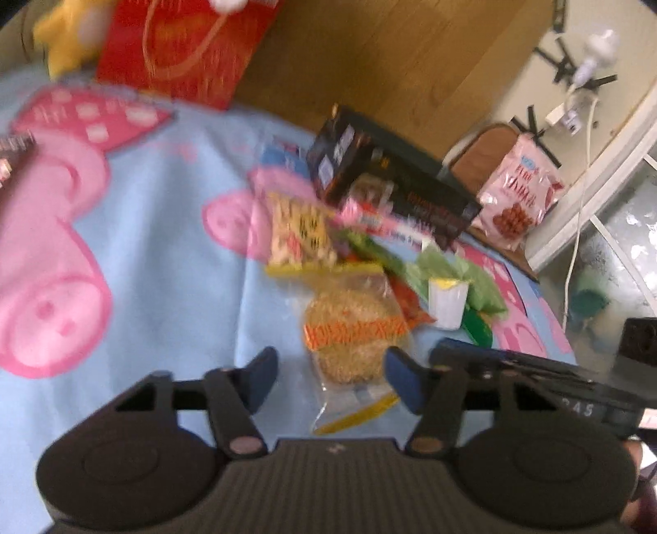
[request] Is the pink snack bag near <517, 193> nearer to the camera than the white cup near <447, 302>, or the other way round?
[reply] the white cup
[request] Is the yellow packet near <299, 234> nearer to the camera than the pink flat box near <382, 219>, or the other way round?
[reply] the yellow packet
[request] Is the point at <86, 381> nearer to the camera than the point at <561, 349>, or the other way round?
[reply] the point at <86, 381>
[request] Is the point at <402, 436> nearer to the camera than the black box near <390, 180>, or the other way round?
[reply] the point at <402, 436>
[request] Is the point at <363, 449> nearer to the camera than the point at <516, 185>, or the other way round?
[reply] the point at <363, 449>
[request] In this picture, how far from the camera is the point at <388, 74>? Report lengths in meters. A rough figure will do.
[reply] 0.42 meters
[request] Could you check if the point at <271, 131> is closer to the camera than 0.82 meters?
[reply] yep
